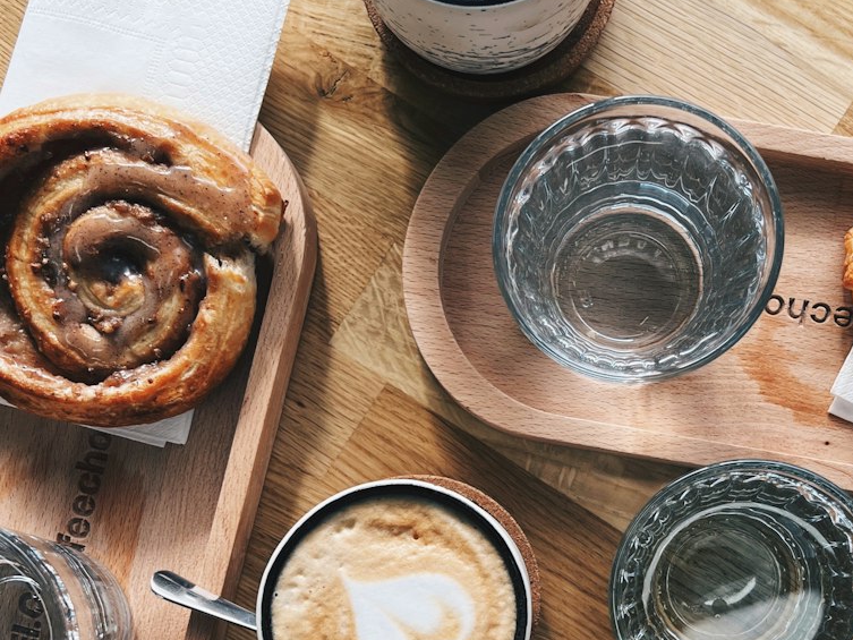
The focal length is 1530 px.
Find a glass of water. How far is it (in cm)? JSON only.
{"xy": [638, 238], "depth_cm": 53.1}
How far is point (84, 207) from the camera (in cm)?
50.0
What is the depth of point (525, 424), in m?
0.52
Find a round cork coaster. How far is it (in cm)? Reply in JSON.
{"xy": [523, 75], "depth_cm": 51.3}
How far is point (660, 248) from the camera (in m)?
0.53
